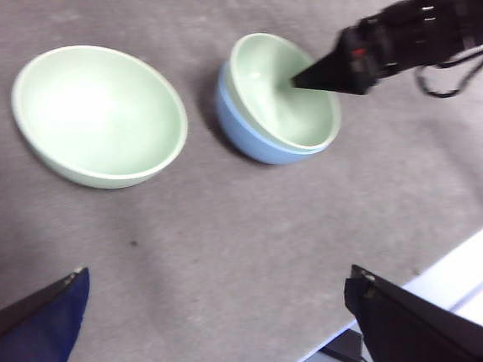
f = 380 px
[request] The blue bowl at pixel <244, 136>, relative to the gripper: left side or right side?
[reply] Right.
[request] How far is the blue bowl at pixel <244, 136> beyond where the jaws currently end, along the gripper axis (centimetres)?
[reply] About 26.1 cm.
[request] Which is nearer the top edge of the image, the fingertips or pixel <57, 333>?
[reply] The fingertips.
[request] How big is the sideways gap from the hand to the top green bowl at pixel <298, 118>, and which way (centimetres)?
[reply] 9.4 cm right.
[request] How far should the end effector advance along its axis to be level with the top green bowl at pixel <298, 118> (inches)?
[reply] About 13.6 in.
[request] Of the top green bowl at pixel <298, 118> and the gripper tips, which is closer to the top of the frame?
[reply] The top green bowl at pixel <298, 118>.
